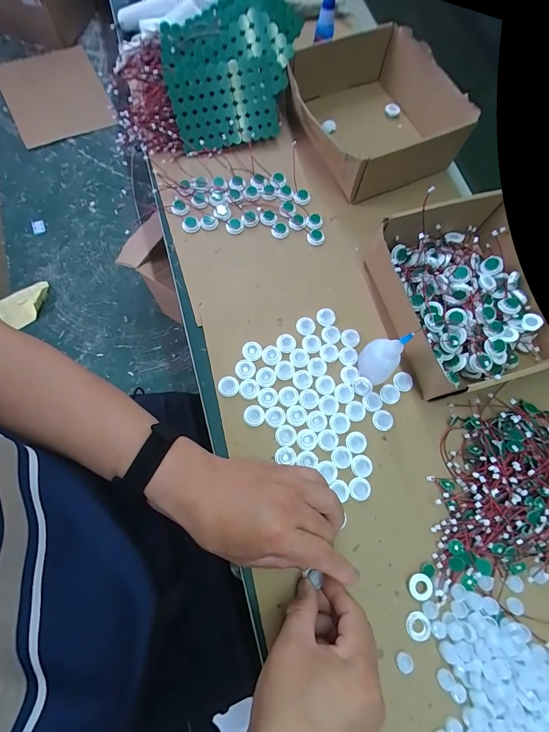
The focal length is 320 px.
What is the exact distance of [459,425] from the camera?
1.192ft

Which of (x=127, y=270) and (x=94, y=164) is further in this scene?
(x=94, y=164)

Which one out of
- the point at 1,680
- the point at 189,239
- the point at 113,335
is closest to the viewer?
the point at 1,680

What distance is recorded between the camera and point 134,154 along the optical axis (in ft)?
4.39

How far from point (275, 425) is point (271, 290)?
0.553ft

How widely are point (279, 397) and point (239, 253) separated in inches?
7.72

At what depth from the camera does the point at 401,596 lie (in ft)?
1.02

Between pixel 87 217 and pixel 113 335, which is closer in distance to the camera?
pixel 113 335

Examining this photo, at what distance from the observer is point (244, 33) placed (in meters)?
0.41

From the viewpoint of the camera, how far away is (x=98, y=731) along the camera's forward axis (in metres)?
0.23

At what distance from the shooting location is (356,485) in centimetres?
33.6

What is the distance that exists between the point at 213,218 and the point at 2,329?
0.27 m

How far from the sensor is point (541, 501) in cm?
31.6

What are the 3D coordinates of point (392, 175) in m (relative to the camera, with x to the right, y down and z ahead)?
(0.157, -0.253, 0.424)

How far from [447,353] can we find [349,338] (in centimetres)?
11.0

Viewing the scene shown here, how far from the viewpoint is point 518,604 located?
1.028ft

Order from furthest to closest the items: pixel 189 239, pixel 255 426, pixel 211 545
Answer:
pixel 189 239
pixel 255 426
pixel 211 545

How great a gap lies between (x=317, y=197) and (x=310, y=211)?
0.03m

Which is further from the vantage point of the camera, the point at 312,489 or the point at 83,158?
the point at 83,158

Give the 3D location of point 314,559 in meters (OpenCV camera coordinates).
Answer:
(0.032, 0.157, 0.257)

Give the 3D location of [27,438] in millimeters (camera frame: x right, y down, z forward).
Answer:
(-210, 61, 270)

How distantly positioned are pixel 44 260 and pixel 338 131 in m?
1.20

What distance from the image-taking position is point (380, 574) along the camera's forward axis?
1.039ft
